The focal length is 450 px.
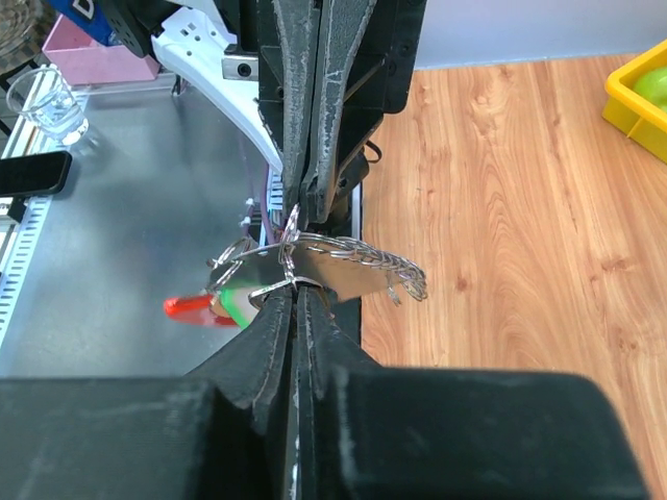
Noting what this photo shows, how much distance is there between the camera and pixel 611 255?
20.90 inches

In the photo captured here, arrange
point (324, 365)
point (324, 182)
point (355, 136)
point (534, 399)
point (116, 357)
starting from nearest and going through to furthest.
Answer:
1. point (534, 399)
2. point (324, 365)
3. point (324, 182)
4. point (355, 136)
5. point (116, 357)

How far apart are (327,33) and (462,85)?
594 mm

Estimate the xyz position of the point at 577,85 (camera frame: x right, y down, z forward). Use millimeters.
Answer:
(334, -226, 640)

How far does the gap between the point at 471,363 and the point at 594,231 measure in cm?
21.7

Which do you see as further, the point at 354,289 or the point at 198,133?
the point at 198,133

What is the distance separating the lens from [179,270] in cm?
57.0

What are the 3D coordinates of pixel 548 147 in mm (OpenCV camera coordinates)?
(277, -133, 601)

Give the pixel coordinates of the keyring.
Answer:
(346, 269)

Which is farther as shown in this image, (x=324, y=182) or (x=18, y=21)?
(x=18, y=21)

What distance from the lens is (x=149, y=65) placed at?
706mm

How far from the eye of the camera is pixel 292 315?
123mm

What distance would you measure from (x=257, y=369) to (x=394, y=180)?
541 millimetres

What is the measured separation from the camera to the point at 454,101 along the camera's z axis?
65.1cm

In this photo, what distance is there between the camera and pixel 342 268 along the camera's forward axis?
159 mm

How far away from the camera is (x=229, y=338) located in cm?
52.5

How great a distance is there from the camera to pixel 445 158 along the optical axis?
61.0 cm

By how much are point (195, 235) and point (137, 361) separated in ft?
0.58
